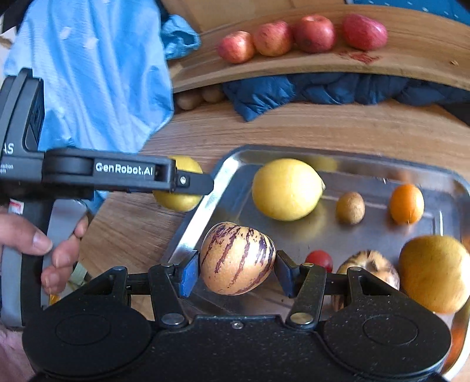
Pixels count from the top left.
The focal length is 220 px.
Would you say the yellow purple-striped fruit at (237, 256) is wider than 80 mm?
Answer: nope
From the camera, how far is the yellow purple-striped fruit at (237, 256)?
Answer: ~115 mm
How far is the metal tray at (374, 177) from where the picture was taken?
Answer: ~191 mm
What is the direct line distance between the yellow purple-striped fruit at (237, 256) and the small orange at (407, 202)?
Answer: ~142 mm
